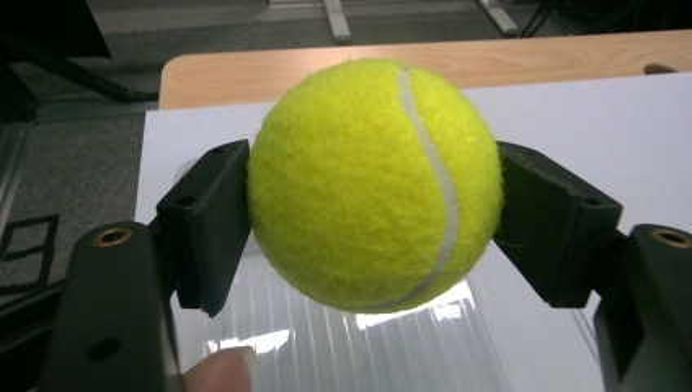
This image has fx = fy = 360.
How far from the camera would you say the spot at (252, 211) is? 9.7 centimetres.
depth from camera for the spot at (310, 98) 8.5 centimetres.
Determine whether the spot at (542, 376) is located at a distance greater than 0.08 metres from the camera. Yes.
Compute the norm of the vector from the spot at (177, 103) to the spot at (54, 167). 99.1 centimetres.
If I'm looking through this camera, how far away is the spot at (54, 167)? 102.3 centimetres.
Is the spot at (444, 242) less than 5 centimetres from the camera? No.
